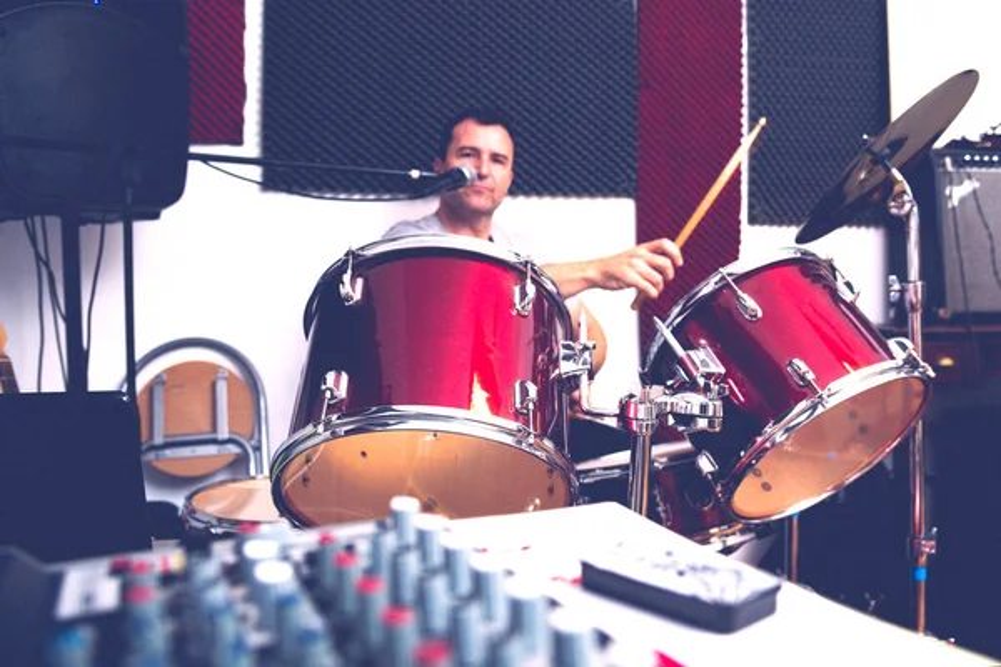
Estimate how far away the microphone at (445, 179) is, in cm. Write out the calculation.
Edges: (415, 194), (476, 173)
Real size across the line of sight ≈ 13.3 cm
Apparent size = √((476 − 415)² + (194 − 173)²) = 65 px
Focal length ≈ 800 px
Distance from the camera = focal length × real size / apparent size = 800 × 13.3 / 65 = 163.7 cm
